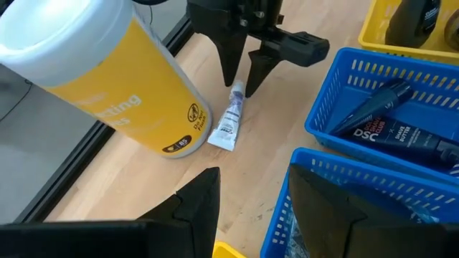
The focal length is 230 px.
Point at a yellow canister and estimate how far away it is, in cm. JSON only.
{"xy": [80, 46], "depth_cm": 15.5}
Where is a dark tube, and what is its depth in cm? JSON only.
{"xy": [384, 135], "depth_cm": 24.8}
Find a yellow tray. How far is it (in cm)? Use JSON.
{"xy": [370, 41], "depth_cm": 27.8}
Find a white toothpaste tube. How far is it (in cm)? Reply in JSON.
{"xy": [222, 139], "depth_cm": 31.2}
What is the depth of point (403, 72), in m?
0.246
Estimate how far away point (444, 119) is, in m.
0.251
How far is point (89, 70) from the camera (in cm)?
16.7
